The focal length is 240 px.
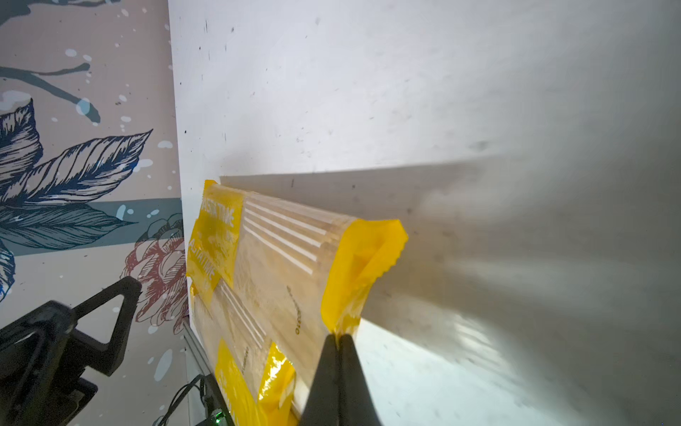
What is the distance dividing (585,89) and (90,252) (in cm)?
69.9

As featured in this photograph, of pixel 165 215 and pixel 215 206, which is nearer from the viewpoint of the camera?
pixel 215 206

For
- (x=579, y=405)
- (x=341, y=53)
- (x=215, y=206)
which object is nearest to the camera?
(x=579, y=405)

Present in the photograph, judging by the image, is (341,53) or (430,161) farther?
(341,53)

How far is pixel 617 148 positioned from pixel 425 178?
58 mm

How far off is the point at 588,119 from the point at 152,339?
755mm

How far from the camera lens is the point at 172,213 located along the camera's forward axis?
1.822 ft

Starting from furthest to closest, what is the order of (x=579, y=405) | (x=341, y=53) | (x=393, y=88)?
1. (x=341, y=53)
2. (x=393, y=88)
3. (x=579, y=405)

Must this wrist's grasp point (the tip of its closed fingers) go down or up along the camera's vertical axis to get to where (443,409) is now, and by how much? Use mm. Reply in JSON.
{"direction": "down", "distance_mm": 39}

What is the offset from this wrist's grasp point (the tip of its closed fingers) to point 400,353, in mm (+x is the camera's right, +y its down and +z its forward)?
(34, 22, 35)

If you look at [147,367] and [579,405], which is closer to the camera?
[579,405]

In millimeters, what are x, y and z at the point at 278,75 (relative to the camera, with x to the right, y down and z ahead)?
(-50, -103, 197)

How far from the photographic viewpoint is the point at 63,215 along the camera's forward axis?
443 millimetres

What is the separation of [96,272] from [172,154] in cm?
26.6

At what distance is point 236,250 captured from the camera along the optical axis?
0.203 m

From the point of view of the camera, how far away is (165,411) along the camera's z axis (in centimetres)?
57.1

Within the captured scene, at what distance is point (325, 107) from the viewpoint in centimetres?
15.8

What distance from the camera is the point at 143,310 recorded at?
0.532m

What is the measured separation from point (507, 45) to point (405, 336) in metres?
0.127

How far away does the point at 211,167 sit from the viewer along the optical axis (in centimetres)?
34.7

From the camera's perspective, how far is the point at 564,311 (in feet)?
0.262

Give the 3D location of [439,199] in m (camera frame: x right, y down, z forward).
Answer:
(0.045, -0.004, 0.107)

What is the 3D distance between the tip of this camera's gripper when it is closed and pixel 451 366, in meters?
0.057

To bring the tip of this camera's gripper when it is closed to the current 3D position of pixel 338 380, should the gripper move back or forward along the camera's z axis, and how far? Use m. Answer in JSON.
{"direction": "back", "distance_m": 0.024}

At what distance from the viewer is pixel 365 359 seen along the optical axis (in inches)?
5.86

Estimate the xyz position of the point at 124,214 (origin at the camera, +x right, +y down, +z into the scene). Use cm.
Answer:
(-45.1, 1.0, 50.0)

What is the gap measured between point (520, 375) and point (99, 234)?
26.39 inches
